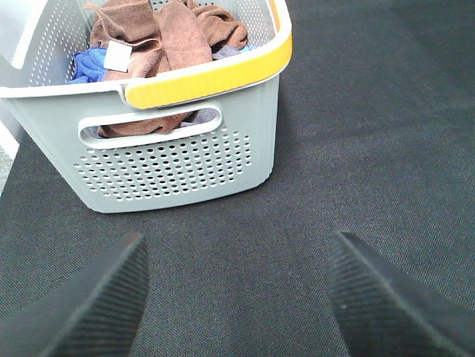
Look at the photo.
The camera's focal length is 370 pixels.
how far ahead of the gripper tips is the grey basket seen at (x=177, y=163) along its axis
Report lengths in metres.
0.240 m

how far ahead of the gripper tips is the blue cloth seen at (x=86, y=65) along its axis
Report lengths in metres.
0.398 m

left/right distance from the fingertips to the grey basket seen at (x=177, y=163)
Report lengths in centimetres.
5.5 cm to the left

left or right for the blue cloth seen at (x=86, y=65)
left

